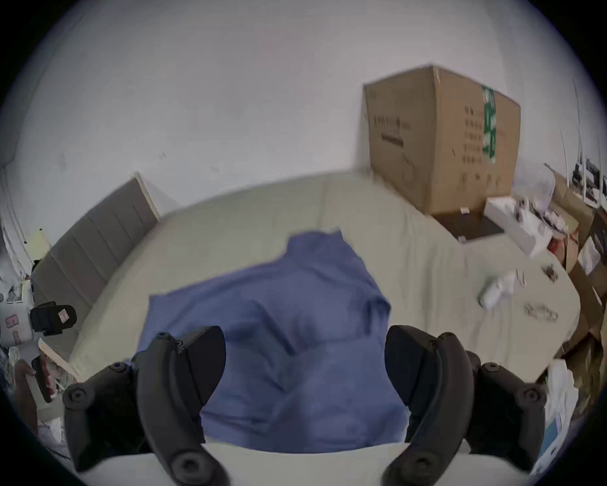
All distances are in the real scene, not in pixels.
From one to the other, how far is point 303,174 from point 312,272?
783 mm

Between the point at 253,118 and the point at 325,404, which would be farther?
the point at 253,118

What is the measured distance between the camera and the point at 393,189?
764 mm

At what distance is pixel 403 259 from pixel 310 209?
404 millimetres

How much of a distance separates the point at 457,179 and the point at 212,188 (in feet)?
4.118

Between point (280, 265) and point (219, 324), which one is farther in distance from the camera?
point (280, 265)

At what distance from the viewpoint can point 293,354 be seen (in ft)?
0.946

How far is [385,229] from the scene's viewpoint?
1.758ft

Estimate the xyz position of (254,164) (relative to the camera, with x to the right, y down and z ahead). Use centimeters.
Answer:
(-28.4, -45.6, 100.4)

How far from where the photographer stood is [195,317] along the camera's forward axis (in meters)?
0.381

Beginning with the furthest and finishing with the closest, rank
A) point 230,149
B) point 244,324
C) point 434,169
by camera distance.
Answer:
1. point 230,149
2. point 434,169
3. point 244,324

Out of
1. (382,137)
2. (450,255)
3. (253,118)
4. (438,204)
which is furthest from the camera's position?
(253,118)

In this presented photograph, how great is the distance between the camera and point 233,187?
107.4 centimetres

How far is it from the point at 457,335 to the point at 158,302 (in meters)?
0.758

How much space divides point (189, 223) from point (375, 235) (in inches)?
34.96

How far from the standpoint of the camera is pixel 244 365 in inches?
10.96

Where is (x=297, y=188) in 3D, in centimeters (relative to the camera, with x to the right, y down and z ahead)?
(-3.1, -27.4, 91.7)

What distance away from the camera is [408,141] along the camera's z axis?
0.562 meters

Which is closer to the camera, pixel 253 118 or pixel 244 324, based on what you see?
pixel 244 324

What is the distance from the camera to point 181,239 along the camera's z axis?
2.416 feet

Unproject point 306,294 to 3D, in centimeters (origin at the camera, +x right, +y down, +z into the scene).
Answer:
(0.6, 10.9, 38.8)

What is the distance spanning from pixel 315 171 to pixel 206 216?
0.664 meters

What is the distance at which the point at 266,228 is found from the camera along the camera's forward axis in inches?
25.79
